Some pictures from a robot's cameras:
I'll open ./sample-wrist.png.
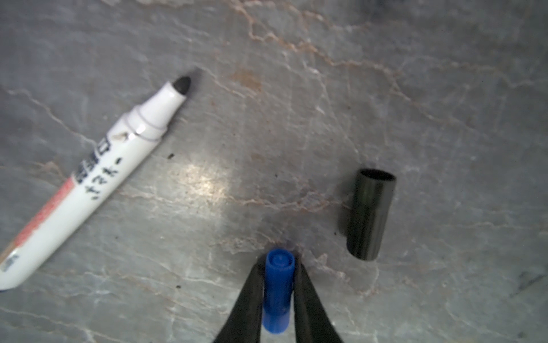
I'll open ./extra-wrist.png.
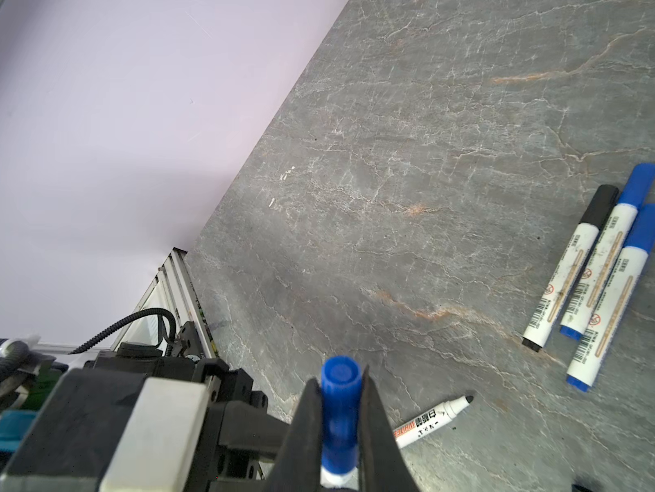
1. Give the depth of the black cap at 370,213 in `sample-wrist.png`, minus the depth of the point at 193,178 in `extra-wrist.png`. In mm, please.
-536
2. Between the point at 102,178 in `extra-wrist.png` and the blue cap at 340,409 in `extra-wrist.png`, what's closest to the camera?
blue cap at 340,409 in `extra-wrist.png`
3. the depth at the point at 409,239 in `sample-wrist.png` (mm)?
91
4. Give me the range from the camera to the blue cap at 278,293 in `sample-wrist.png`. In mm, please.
85
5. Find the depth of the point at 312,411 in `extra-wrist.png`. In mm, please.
74
